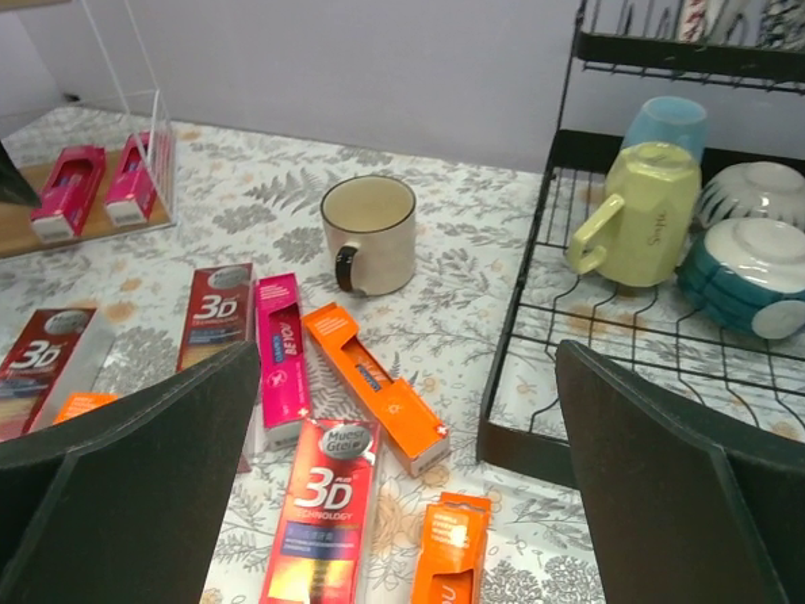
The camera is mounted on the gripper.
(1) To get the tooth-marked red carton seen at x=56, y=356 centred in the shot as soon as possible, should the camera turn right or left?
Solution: left
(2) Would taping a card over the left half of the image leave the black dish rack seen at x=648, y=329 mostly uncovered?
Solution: yes
